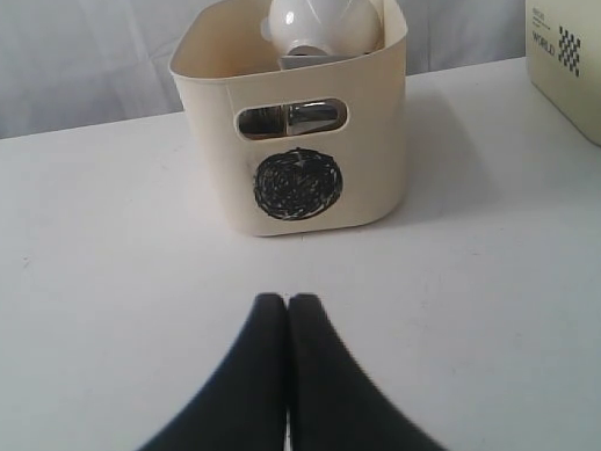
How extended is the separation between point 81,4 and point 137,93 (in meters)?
0.132

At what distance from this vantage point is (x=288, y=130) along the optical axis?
0.408m

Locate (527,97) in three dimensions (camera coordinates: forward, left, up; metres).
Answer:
(0.608, -0.239, 0.135)

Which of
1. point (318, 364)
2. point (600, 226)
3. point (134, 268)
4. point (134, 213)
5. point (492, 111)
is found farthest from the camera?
point (492, 111)

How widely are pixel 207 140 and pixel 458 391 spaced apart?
231mm

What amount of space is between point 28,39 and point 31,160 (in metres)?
0.186

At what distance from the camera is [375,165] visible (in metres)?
0.420

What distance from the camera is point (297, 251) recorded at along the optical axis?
0.445 m

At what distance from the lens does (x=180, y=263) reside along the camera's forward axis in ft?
1.484

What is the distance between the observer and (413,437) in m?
0.072

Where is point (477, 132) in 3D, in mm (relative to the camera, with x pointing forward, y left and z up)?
(562, -173, 91)

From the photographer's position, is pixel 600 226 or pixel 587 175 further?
pixel 587 175

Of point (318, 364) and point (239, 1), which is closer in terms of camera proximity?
point (318, 364)

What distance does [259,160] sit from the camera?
1.342 feet

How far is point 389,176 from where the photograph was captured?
0.435 metres

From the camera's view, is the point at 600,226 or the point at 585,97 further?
the point at 585,97

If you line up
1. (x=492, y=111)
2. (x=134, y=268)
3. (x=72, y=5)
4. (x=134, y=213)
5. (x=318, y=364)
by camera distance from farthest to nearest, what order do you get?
1. (x=72, y=5)
2. (x=492, y=111)
3. (x=134, y=213)
4. (x=134, y=268)
5. (x=318, y=364)

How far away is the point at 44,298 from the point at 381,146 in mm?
280

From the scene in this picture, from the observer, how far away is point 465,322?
14.16 inches

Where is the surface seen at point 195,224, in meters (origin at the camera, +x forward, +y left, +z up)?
(0.497, 0.092, 0.001)

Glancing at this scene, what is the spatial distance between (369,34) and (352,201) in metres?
0.172

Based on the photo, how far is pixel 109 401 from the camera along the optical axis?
347mm

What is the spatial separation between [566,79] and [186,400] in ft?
1.390
